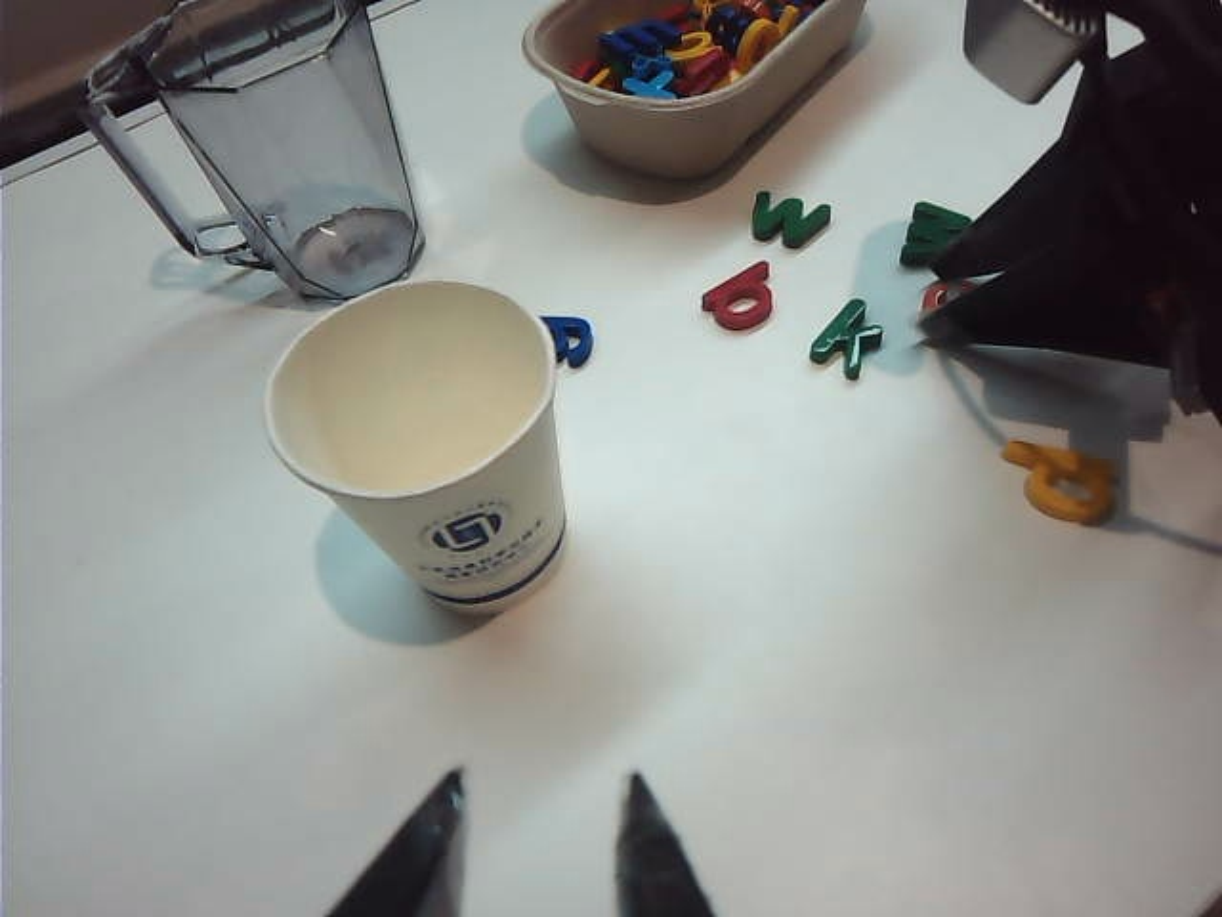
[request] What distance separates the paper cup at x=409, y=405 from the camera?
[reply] 263 mm
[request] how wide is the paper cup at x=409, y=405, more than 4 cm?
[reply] yep
